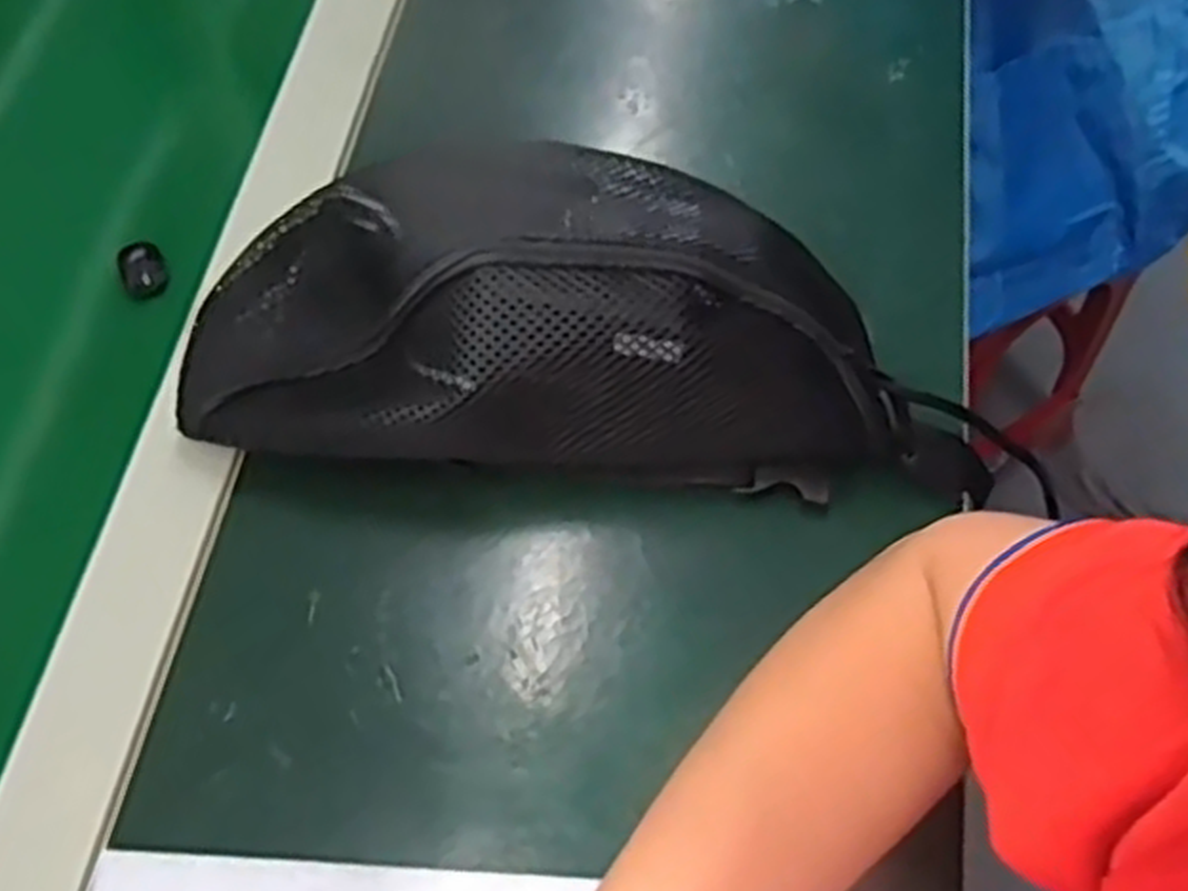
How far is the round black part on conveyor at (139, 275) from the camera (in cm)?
48.4
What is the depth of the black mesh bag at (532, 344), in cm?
43.8
